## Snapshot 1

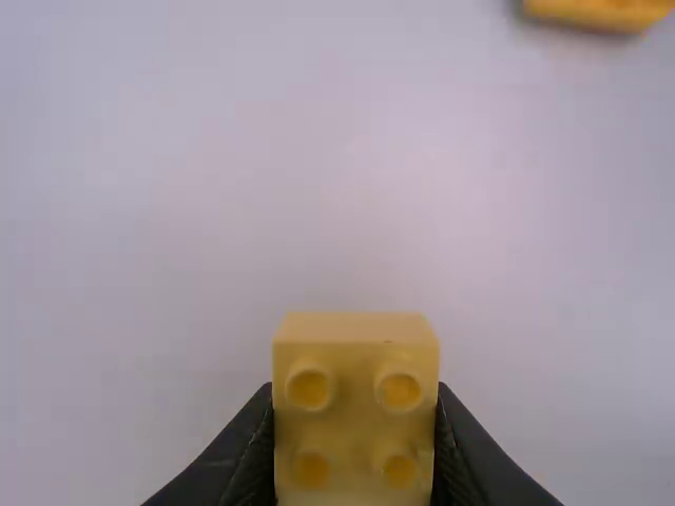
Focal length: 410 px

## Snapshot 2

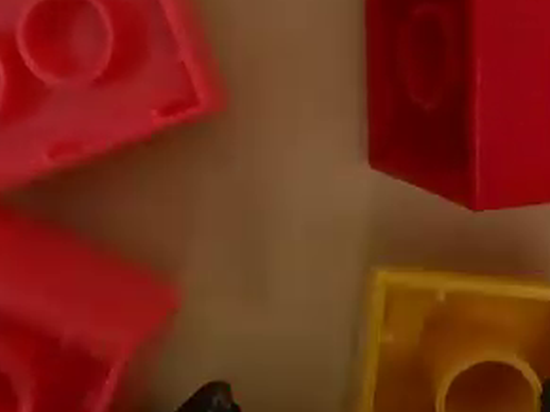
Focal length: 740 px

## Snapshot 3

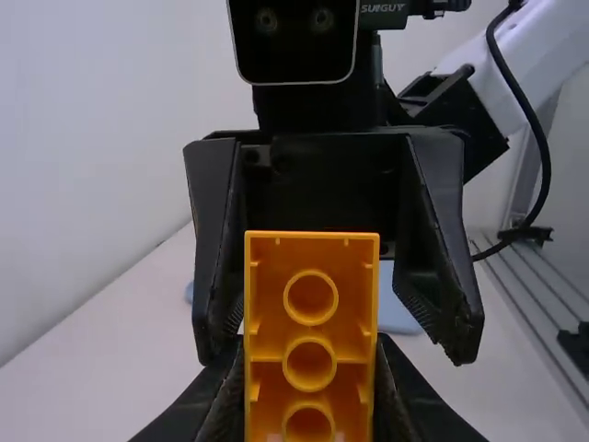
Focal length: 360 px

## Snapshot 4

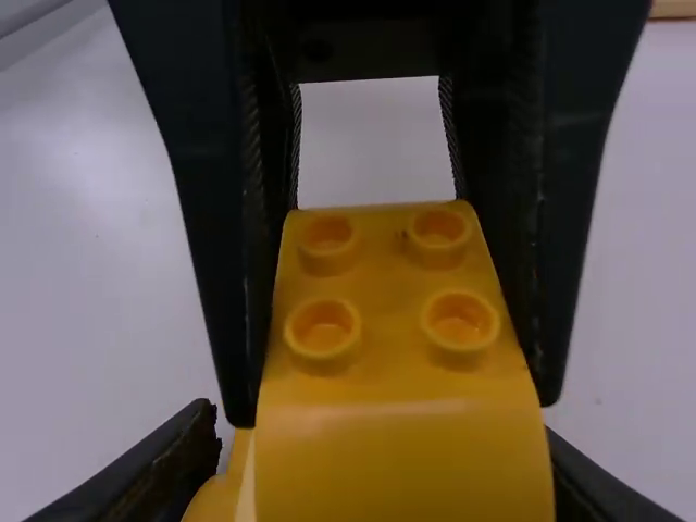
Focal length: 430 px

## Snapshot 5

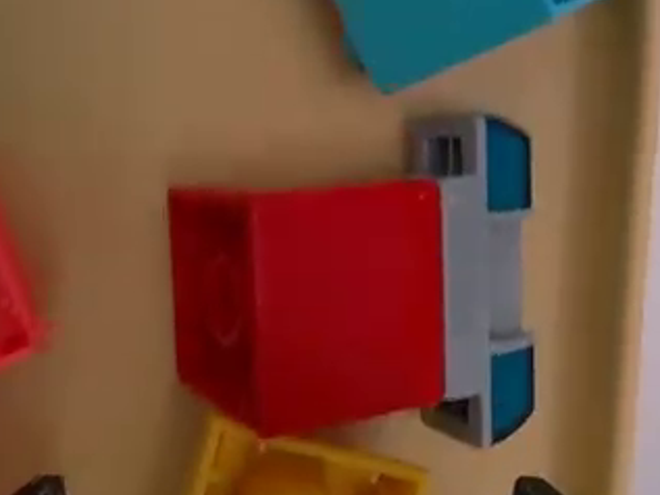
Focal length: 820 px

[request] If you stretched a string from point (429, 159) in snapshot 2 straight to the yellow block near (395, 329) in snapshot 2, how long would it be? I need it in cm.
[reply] 2.7 cm
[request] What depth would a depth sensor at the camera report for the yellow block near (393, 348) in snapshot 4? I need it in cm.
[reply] 5.4 cm
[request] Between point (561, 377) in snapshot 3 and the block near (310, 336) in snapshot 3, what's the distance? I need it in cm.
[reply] 53.0 cm
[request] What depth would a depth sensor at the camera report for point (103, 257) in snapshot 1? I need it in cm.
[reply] 19.6 cm
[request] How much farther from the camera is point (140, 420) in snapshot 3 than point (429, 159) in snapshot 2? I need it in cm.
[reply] 28.4 cm
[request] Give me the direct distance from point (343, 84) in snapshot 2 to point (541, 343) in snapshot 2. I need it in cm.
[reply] 4.6 cm
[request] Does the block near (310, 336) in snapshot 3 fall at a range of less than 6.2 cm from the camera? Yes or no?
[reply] no
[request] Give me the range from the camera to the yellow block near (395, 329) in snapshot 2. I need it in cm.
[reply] 10.0 cm
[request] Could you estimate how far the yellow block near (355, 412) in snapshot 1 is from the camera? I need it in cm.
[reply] 7.9 cm
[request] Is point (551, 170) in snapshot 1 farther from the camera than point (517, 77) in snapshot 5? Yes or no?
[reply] yes
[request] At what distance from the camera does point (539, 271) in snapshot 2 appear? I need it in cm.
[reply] 10.6 cm
